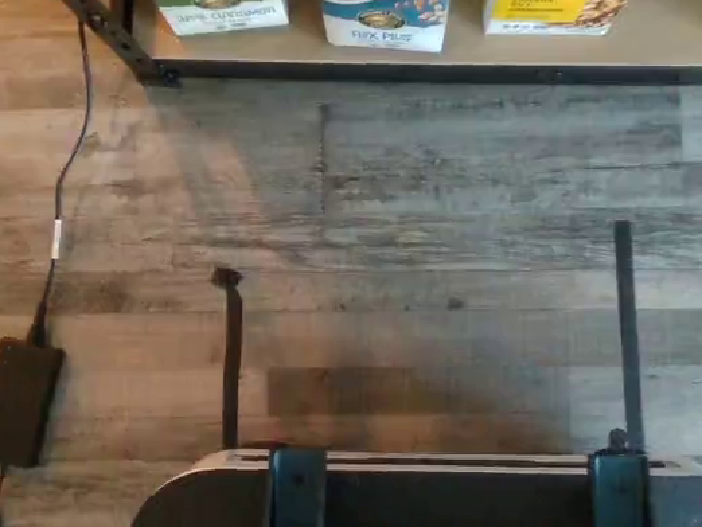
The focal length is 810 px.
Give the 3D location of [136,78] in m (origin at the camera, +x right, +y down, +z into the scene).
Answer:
(-0.257, -0.221, 0.989)

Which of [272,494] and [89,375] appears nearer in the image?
[272,494]

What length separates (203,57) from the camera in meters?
0.904

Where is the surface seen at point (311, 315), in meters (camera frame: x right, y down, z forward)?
(-0.047, 0.061, 0.952)

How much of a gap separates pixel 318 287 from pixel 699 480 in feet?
1.592

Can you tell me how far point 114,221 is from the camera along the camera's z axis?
0.979m

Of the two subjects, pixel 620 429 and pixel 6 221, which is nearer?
pixel 620 429

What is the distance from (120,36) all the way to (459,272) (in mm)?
445

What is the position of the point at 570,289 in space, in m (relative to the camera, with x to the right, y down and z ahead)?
(0.255, 0.030, 0.932)

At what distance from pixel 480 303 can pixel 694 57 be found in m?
0.354

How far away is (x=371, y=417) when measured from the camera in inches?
36.93

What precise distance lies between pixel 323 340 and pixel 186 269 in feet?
0.603

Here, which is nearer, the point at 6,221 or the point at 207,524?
the point at 207,524

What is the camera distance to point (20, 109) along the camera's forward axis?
99.8 centimetres

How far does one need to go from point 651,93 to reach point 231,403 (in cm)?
61.2

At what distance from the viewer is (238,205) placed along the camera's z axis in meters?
0.968

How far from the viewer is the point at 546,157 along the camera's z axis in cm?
94.7

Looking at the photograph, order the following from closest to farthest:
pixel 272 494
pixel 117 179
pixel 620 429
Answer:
1. pixel 272 494
2. pixel 620 429
3. pixel 117 179

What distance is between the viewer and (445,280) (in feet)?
3.095

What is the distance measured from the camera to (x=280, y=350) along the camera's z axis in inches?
37.47

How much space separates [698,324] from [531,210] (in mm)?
229

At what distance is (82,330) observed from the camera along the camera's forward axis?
0.972m

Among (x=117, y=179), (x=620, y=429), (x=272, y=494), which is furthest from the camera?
(x=117, y=179)
